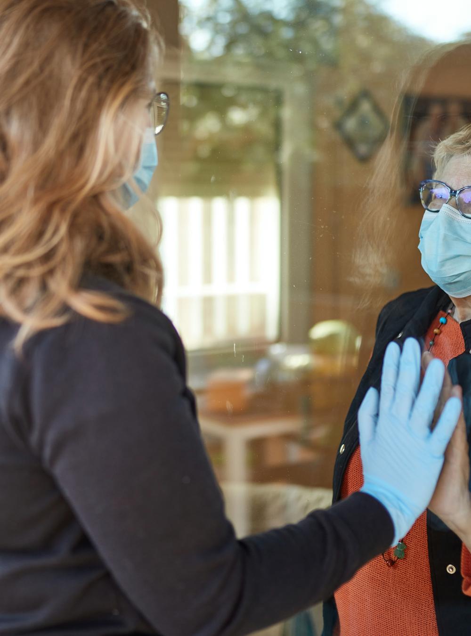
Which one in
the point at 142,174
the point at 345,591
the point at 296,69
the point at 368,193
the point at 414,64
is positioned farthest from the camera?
the point at 296,69

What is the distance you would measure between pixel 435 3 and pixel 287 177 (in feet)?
3.25

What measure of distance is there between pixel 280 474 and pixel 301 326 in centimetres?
96

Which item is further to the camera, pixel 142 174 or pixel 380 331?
pixel 380 331

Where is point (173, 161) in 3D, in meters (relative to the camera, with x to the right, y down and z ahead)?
(-0.34, -0.85, 3.57)

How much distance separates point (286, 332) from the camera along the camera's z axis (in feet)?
10.0

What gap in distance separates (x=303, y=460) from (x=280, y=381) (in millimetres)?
545

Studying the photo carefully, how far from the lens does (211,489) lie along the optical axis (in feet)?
2.29

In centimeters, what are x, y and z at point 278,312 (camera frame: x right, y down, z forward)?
(22, -3, 331)

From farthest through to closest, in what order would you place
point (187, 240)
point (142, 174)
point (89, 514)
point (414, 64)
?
point (187, 240) → point (414, 64) → point (142, 174) → point (89, 514)

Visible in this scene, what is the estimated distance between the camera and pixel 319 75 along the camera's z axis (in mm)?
2855

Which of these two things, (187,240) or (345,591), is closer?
(345,591)

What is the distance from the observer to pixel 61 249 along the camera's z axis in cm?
69

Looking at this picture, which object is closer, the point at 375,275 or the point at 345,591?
the point at 345,591

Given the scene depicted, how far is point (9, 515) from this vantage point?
692mm

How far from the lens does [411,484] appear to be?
88cm

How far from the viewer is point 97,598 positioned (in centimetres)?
72

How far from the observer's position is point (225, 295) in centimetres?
381

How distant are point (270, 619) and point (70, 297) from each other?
42 centimetres

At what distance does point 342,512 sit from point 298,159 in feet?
8.93

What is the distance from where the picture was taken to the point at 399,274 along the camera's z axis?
1.76 metres

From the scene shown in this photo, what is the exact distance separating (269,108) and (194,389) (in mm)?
1468

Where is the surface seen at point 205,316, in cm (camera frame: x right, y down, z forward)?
(-17, -1, 371)
